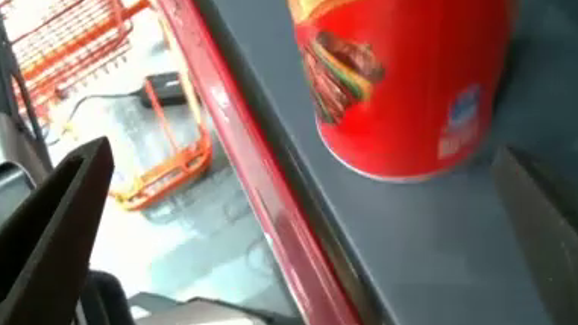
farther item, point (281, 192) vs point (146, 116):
point (146, 116)
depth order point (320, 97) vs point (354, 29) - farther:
point (320, 97)
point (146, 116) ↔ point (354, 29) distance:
129 centimeters
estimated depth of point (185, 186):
126 centimeters
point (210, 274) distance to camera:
115 centimeters
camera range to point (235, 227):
118 centimeters
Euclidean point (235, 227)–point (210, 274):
12 centimeters
